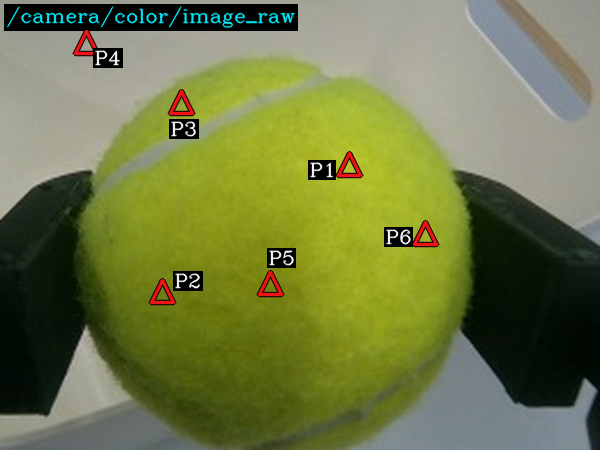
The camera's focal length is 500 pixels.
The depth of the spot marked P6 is 3.1 inches.
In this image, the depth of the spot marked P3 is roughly 3.1 inches.
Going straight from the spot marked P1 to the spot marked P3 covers 1.1 inches.
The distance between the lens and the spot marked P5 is 2.7 inches.
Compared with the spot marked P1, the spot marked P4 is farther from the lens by 6.1 inches.
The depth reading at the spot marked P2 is 2.8 inches.
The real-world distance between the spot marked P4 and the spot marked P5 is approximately 8.3 inches.
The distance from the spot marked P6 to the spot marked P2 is 1.6 inches.
